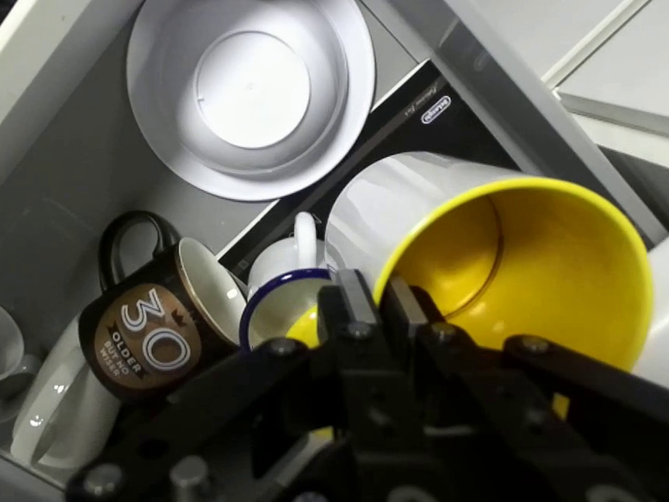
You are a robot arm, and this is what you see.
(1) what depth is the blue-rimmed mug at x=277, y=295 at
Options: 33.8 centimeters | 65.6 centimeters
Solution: 33.8 centimeters
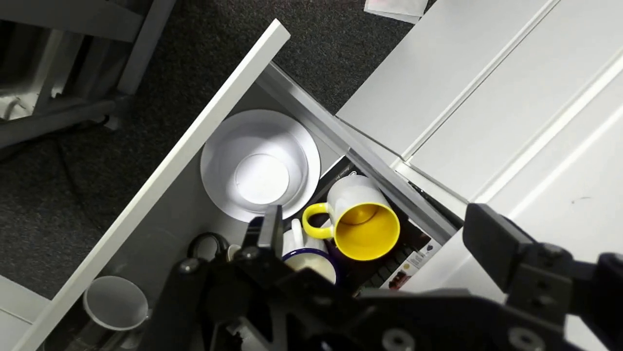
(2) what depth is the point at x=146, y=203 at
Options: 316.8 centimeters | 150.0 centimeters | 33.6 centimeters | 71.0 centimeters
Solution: 33.6 centimeters
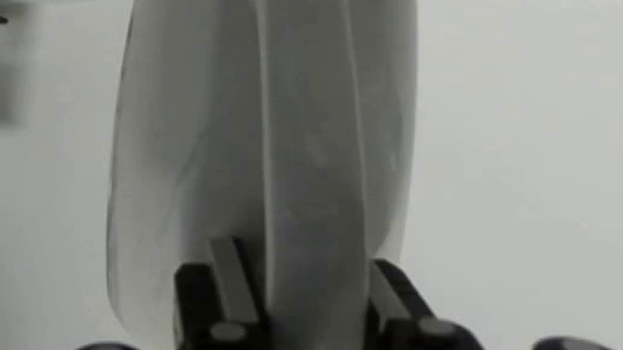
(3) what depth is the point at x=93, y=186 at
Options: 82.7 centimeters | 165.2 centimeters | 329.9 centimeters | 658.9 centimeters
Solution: 82.7 centimeters
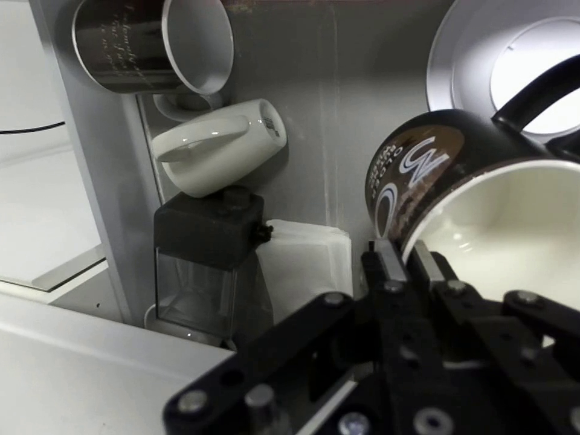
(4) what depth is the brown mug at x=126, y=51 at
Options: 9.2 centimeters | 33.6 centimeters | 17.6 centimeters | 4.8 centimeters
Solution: 33.6 centimeters
